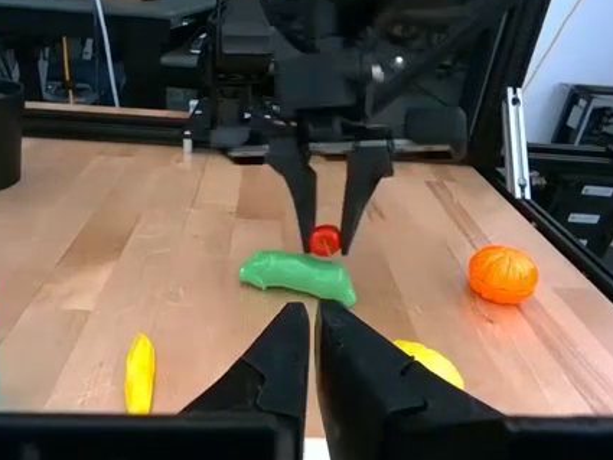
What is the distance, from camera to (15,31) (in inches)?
35.48

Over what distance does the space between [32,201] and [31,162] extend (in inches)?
4.65

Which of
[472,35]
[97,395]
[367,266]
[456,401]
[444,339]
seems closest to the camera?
[456,401]

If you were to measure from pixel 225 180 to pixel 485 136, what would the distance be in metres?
0.382

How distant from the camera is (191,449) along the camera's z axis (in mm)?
34

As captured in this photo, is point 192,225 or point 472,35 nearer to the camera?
point 192,225

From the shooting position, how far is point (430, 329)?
358 mm

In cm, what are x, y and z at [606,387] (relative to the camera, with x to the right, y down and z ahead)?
(20.1, 10.6, 32.6)

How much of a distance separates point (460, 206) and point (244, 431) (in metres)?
0.575

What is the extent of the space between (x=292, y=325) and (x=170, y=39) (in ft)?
3.149

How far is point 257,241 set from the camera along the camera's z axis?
444 mm

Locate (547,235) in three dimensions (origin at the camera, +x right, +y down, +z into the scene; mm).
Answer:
(268, 7, 544)

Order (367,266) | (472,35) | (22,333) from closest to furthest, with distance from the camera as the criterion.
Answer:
(22,333)
(367,266)
(472,35)

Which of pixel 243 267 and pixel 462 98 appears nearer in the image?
pixel 243 267

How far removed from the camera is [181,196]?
1.680 ft

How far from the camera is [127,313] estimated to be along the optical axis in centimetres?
32.9

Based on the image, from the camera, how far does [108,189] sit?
0.507 meters

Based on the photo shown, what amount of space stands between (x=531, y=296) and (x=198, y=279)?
28.5cm

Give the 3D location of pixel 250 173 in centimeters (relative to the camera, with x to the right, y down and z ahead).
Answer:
(-7.3, -7.1, 59.5)

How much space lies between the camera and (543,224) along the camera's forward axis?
21.93 inches

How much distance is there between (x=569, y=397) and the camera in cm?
31.2

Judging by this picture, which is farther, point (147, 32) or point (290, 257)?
point (147, 32)

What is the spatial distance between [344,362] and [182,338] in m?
0.263
